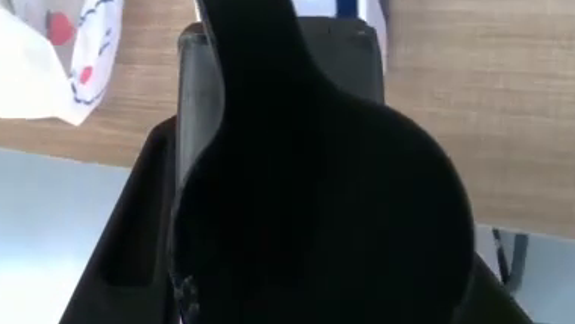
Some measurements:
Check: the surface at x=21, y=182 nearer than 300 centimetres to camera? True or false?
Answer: true
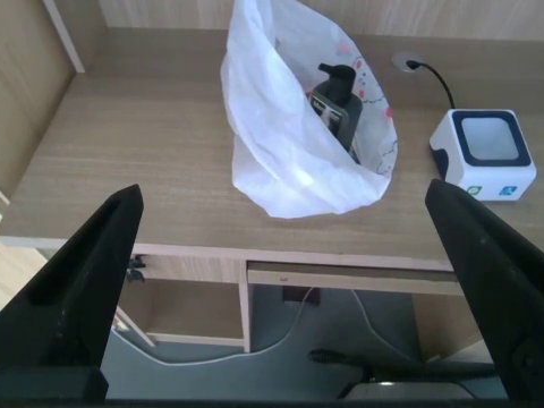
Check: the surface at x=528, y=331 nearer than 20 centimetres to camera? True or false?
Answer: true
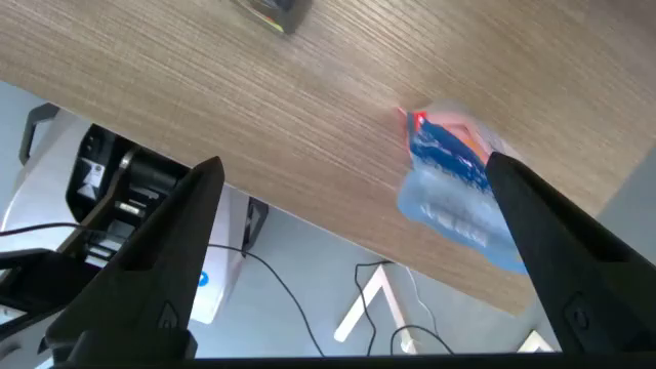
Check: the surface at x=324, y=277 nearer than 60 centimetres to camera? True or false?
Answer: false
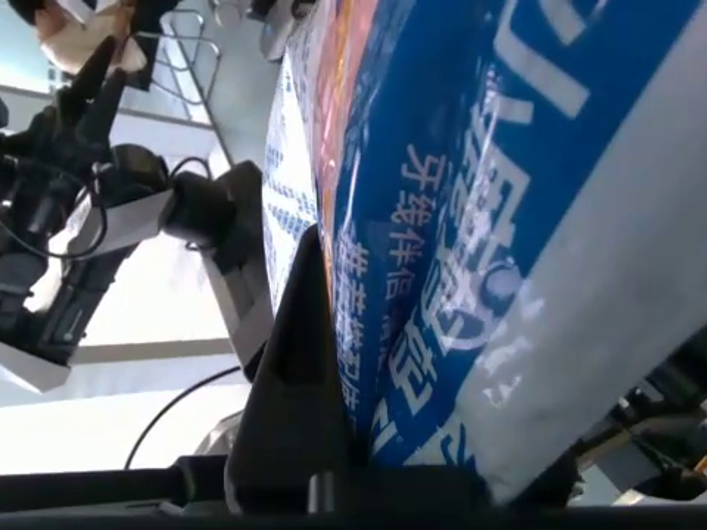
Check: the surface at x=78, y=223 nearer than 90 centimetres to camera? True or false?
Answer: true
